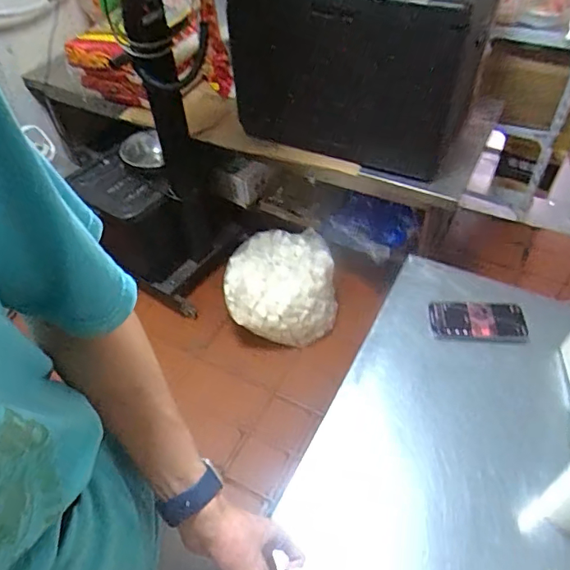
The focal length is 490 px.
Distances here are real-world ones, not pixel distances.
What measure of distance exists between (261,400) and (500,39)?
1.48m

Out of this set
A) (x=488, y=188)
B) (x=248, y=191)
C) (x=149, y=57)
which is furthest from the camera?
(x=488, y=188)

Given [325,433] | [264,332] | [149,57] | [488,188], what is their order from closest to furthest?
1. [325,433]
2. [149,57]
3. [264,332]
4. [488,188]

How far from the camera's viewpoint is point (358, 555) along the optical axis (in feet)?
1.88

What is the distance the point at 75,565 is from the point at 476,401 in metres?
0.54

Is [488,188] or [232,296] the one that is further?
[488,188]

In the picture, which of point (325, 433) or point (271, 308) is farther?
point (271, 308)

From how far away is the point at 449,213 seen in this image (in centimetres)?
153.1

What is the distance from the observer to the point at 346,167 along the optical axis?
1.52m

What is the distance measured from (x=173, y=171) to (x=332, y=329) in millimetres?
792

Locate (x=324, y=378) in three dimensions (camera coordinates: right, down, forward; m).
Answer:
(0.138, 0.329, 1.725)

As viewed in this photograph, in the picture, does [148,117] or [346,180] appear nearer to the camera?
[346,180]

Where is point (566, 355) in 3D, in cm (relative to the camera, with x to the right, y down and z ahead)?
(40.7, 10.2, 70.7)

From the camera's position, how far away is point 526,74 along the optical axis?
1812mm

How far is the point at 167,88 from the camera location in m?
1.31

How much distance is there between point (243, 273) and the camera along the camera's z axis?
1.69m

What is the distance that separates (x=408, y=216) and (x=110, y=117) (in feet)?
3.93

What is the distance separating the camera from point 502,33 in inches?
65.77

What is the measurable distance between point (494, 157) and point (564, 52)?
0.60 m

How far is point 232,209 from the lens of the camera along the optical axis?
204.2 centimetres

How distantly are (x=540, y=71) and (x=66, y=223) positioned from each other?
2.00 metres

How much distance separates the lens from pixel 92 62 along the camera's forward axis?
1702 millimetres

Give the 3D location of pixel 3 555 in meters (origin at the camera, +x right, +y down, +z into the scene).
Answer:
(-0.157, 0.151, 0.273)
